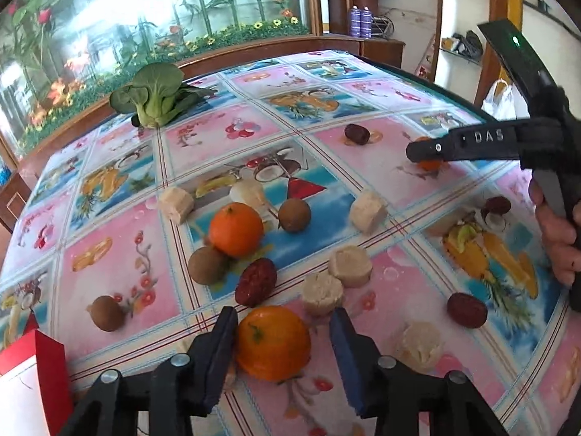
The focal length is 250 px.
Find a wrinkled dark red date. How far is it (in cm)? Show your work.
Location: (257, 281)
Edges: (242, 304), (271, 260)
Apparent span = sqrt((271 - 242)^2 + (304 - 260)^2) = 53 px
Actual span ≈ 2.9 cm
Distance = focal length * actual span / apparent span = 250 * 2.9 / 53 = 13.7 cm
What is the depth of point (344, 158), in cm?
20.8
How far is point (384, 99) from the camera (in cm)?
29.5
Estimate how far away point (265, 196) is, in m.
0.188
